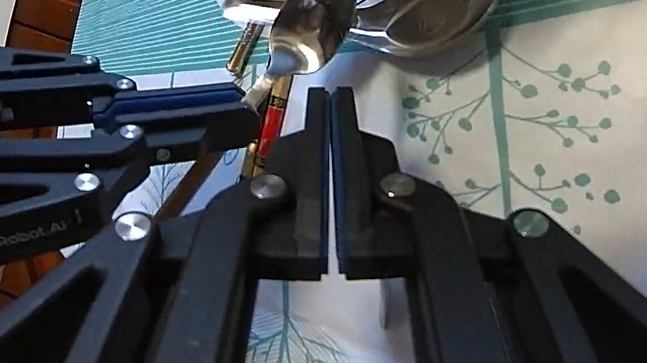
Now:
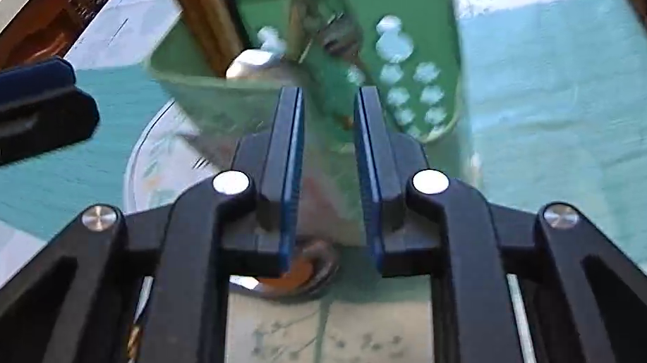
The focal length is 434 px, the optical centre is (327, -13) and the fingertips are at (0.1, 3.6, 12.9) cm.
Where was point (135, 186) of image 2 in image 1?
out of view
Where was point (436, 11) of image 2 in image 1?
out of view
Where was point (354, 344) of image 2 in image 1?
[548, 86]
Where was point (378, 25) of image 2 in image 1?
out of view
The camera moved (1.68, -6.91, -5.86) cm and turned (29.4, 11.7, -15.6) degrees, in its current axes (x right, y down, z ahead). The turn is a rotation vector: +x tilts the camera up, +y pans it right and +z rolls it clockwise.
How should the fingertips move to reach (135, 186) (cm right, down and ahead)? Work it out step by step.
Match in image 1: out of view, so can't triangulate
Depth ≈ 30.2 cm
Right of the camera ≈ -15.7 cm
Down from the camera ≈ 16.3 cm
From the fingertips = (right, down, depth) − fingertips = (-15.7, 16.3, 30.2) − (0.1, 3.6, 12.9) = (-15.8, 12.7, 17.3) cm
Would the fingertips close on that exact spot? no
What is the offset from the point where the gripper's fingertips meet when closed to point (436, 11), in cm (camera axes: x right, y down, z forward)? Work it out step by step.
Match in image 1: out of view, so can't triangulate
Depth ≈ 17.8 cm
Right of the camera = (x − centre x) × depth / focal length = (436 − 327) × 17.8 / 434 = 4.5 cm
Down from the camera = (y − centre y) × depth / focal length = (11 − (-13)) × 17.8 / 434 = 1.0 cm
From the fingertips = (right, down, depth) − fingertips = (4.5, 1.0, 17.8) − (0.1, 3.6, 12.9) = (4.4, -2.6, 4.9) cm
Would the fingertips close on that exact spot? no
